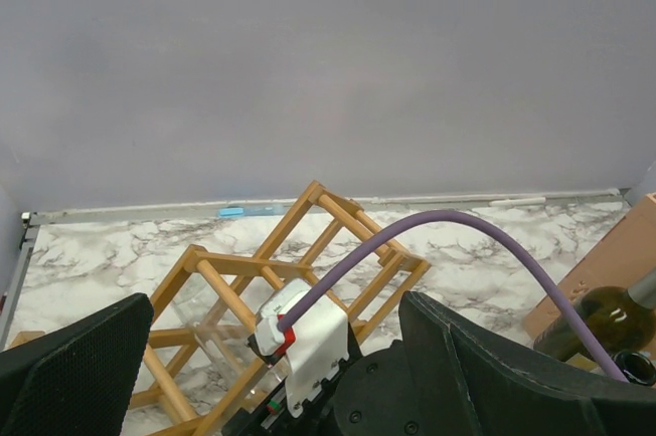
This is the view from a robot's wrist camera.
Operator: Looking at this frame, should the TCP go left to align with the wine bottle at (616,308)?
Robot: No
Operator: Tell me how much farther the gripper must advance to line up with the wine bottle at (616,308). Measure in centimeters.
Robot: 15.0 cm
